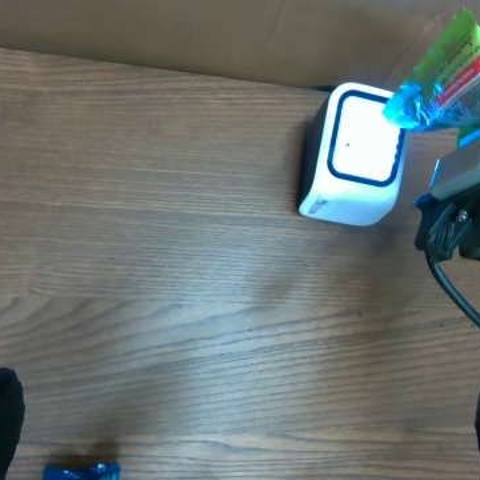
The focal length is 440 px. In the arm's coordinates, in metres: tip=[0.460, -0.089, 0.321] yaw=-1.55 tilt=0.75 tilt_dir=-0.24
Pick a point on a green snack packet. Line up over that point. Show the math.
Green snack packet: pixel (470, 91)
Where the gripper would land: (160, 367)
Error right in the image ≈ 0.180 m
Error up in the image ≈ 0.178 m
Image right, in the arm's axes = (cos(yaw), sin(yaw)) = (cos(-1.55), sin(-1.55)) = (0.021, -1.000)
Image up, in the arm's axes = (-sin(yaw), cos(yaw)) = (1.000, 0.021)
Move = error right × image right + error up × image up = 0.180 × (0.021, -1.000) + 0.178 × (1.000, 0.021) = (0.182, -0.176) m
Goal = tip + move = (0.460, -0.089) + (0.182, -0.176) = (0.642, -0.265) m
Distance to move = √(0.182² + (-0.176)²) = 0.253 m
Lined up to begin with (within 0.02 m)? 0.253 ≥ 0.02, so no
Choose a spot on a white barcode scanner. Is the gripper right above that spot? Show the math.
White barcode scanner: pixel (354, 142)
Where the gripper would land: (160, 367)
Error right in the image ≈ 0.167 m
Error up in the image ≈ 0.210 m
Image right, in the arm's axes = (cos(yaw), sin(yaw)) = (cos(-1.55), sin(-1.55)) = (0.021, -1.000)
Image up, in the arm's axes = (-sin(yaw), cos(yaw)) = (1.000, 0.021)
Move = error right × image right + error up × image up = 0.167 × (0.021, -1.000) + 0.210 × (1.000, 0.021) = (0.214, -0.163) m
Goal = tip + move = (0.460, -0.089) + (0.214, -0.163) = (0.674, -0.252) m
Distance to move = √(0.214² + (-0.163)²) = 0.269 m
Lined up (within 0.02 m)? 0.269 ≥ 0.02, so no
